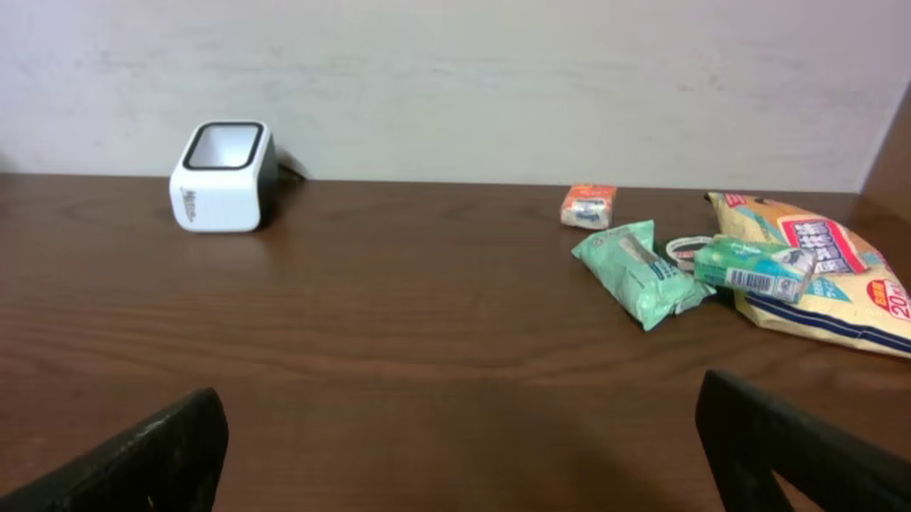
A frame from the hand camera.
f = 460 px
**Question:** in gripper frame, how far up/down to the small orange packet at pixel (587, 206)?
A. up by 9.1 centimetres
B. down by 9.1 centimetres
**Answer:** B

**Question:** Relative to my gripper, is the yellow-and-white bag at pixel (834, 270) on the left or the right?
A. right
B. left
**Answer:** A

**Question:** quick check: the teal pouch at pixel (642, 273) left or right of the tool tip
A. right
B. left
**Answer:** A

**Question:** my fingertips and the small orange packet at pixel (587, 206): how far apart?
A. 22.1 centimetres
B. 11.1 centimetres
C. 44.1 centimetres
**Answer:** C

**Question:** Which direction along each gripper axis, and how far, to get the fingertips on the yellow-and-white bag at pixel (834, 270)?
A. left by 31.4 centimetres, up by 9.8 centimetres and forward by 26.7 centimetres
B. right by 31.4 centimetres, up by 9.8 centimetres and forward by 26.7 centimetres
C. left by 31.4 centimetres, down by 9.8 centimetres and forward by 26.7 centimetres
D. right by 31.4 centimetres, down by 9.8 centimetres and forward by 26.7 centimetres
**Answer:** D

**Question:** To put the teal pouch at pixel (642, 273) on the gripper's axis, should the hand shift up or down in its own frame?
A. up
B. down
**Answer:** B

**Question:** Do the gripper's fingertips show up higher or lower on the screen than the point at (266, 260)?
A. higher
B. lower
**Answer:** B

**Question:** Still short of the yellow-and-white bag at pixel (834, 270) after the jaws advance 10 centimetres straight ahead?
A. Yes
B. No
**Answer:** A

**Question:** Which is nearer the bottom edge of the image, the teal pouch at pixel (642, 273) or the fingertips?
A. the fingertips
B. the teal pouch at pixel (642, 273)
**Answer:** A

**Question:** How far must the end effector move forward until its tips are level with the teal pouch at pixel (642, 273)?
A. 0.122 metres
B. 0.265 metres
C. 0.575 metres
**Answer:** B

